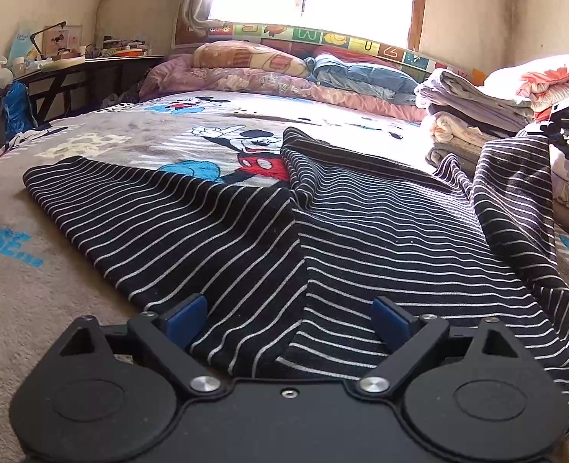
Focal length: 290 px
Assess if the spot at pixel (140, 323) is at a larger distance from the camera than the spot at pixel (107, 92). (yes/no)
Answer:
no
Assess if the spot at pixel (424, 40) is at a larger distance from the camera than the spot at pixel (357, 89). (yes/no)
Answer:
yes
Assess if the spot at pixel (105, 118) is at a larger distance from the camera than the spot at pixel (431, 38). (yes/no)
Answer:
no
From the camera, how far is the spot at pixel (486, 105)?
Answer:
approximately 40.6 cm
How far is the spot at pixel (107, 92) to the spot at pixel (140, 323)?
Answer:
approximately 217.9 cm
